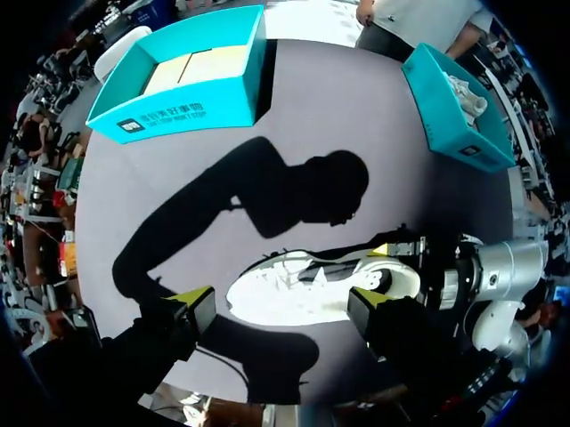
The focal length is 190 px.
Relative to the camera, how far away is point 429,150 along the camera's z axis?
332mm

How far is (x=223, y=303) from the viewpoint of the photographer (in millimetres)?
309

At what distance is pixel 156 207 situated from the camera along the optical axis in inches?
12.50

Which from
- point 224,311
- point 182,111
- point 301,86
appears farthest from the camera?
point 301,86

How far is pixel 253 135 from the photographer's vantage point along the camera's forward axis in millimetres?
328

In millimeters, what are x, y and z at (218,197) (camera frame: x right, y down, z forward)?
(-115, -37, 320)

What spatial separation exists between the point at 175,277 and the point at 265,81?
45.3 cm

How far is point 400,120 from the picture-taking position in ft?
1.101

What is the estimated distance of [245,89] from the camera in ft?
0.724

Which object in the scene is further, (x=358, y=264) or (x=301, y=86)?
(x=301, y=86)

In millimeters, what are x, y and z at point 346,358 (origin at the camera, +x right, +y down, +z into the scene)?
(136, 299, 303)

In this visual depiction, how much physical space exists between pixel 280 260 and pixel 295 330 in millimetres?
148

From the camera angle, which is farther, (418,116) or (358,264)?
(418,116)

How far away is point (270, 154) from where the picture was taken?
0.326m

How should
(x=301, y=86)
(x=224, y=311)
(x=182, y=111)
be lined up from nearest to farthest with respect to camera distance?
1. (x=182, y=111)
2. (x=224, y=311)
3. (x=301, y=86)

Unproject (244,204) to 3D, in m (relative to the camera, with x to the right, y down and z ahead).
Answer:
(-0.067, -0.024, 0.320)

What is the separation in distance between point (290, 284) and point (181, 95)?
1.064 feet

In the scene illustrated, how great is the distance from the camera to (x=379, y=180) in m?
0.326

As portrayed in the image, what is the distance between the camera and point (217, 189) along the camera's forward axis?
1.054 feet

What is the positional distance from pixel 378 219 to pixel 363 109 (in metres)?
0.239

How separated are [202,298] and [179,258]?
274 mm

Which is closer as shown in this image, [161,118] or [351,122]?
[161,118]

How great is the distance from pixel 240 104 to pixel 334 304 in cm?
33.0
